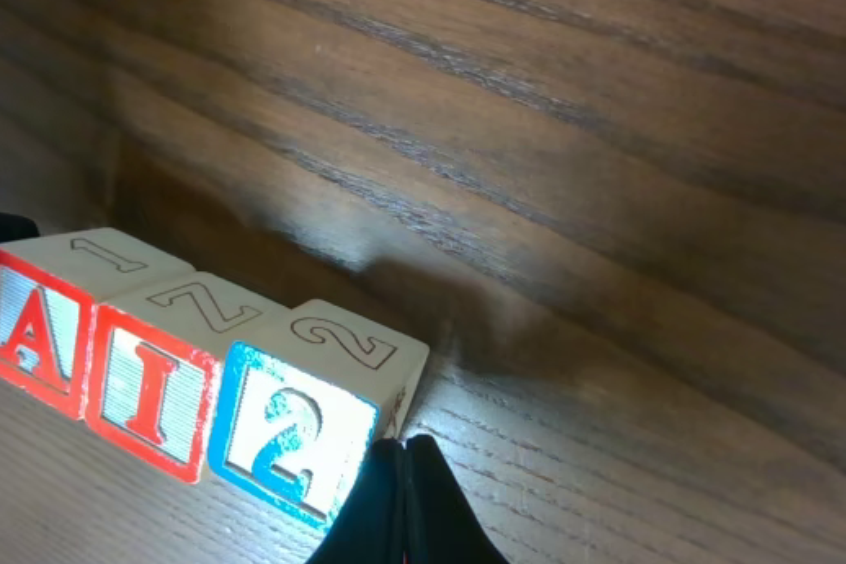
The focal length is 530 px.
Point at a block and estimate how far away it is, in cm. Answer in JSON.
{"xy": [59, 272], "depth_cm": 10.4}
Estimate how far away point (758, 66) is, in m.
0.085
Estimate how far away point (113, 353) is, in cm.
10.0
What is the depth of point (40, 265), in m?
0.104
